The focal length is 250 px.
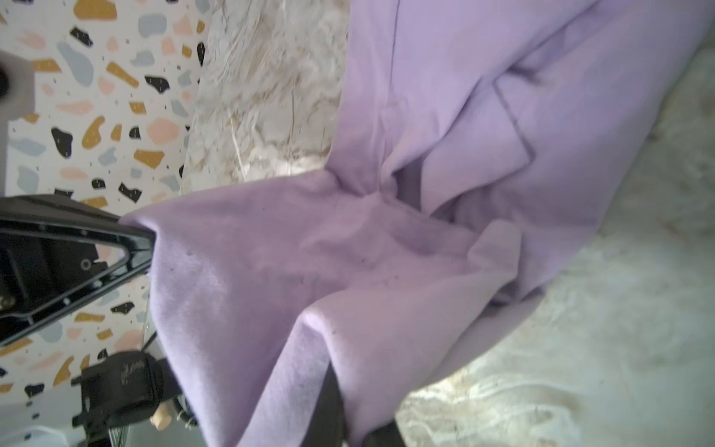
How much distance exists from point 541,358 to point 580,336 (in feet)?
0.089

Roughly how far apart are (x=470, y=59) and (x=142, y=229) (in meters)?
0.231

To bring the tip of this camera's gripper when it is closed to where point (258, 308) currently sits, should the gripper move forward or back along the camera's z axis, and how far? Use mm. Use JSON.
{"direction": "forward", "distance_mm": 39}

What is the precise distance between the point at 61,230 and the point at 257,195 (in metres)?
0.101

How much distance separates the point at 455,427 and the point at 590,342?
11.4 cm

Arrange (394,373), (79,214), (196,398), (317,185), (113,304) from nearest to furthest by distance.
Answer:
(394,373) < (196,398) < (79,214) < (317,185) < (113,304)

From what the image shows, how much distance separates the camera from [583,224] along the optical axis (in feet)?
0.506

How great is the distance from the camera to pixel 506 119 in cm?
16.7

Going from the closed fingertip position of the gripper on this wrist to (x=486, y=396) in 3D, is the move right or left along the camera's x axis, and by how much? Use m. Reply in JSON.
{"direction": "right", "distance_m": 0.101}

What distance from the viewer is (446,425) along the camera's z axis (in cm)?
20.3

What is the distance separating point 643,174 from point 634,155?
0.038ft

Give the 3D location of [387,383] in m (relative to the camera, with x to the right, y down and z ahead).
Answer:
(0.010, 0.043, 0.070)

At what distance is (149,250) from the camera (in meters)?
0.133

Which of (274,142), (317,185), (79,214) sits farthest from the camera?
(274,142)

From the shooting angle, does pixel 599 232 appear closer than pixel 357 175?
Yes

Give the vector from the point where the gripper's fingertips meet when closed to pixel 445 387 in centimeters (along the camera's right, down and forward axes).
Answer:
(7.7, 7.8, 11.1)

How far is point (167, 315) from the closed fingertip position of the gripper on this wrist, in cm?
8.8

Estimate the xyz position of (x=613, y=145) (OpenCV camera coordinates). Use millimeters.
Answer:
(150, -41, 144)

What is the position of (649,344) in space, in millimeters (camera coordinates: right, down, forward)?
(169, 66, 142)

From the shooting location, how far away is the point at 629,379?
0.480 ft

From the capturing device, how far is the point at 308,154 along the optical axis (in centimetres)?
31.9

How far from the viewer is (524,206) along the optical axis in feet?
0.545

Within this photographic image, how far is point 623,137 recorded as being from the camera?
14.3 centimetres

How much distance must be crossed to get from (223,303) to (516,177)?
19.1 centimetres

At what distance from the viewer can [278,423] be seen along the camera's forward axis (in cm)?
8.4

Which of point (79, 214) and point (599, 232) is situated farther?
point (599, 232)
